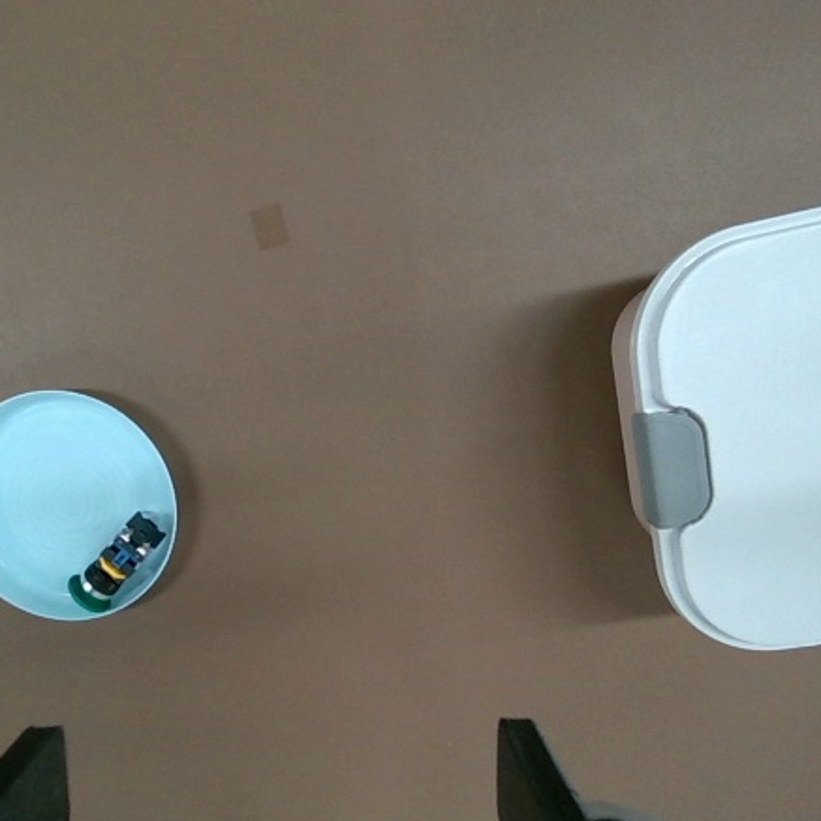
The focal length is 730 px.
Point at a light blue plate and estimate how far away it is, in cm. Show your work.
Position in the image: (49, 474)
Edge pixels: (61, 391), (61, 619)
Size in the image = 619 - 391 = 228 px
Actual size ≈ 18.2 cm
Distance = focal length · actual size / size in the image = 730 · 18.2 / 228 = 58.3 cm
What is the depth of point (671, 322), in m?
0.375
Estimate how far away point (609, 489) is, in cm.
54.8
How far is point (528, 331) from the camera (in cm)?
53.2
